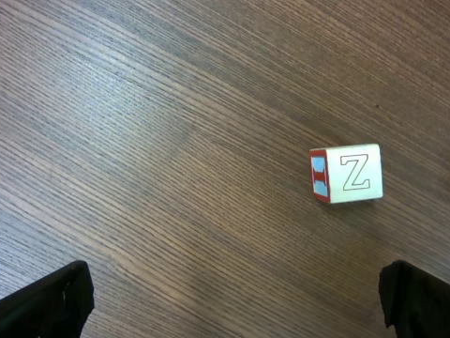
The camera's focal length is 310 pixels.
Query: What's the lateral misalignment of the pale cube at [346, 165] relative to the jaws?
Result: Should be 0.056 meters to the right.
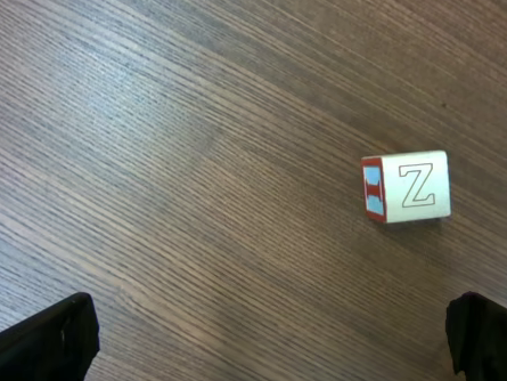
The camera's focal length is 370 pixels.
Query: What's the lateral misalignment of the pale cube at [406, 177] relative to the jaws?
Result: Should be 0.056 meters to the right.
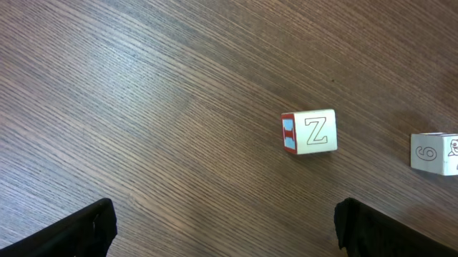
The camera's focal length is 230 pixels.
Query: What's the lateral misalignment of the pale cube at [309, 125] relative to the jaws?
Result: Should be 0.056 meters to the right.
